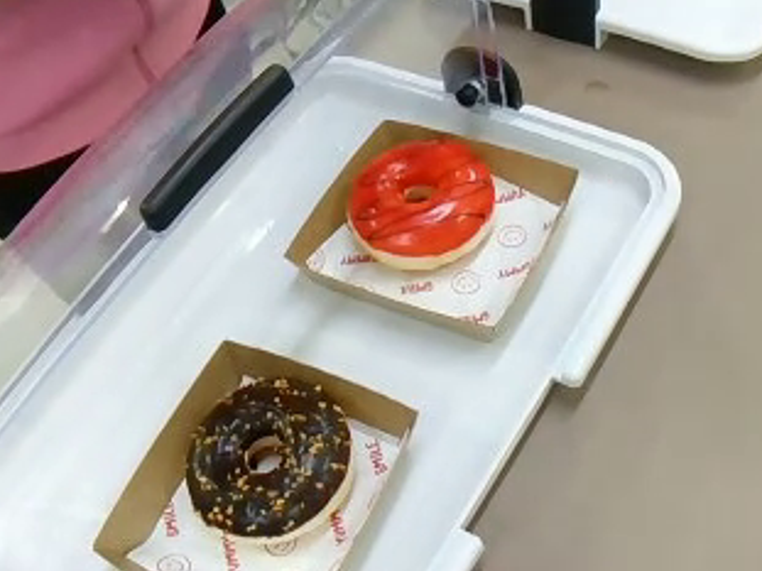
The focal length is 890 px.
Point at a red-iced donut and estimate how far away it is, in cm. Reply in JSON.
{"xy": [422, 204], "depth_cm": 53.1}
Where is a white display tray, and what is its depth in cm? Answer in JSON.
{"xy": [15, 513], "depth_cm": 49.6}
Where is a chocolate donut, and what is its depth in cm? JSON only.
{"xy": [270, 469], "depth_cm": 45.6}
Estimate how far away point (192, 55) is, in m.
0.415
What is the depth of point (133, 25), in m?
0.654
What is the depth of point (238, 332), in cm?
54.0
